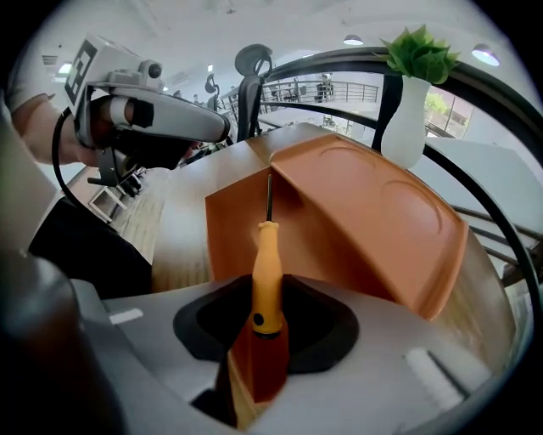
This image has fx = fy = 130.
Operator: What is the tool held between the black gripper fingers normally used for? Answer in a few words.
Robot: Turning screws
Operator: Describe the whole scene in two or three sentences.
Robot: A gripper with black fingers holds a yellow-orange screwdriver over an orange-brown box with a lid, on a wooden table. A person's hand holds another gripper-like device on the left, and a white vase with a green plant stands on the right. Behind them is a bright, office-like room with chairs, railings and ceiling lights.
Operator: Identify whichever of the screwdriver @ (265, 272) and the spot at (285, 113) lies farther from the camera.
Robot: the spot at (285, 113)
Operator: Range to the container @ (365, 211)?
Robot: 4.4 inches
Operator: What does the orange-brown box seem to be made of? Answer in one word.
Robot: Plastic
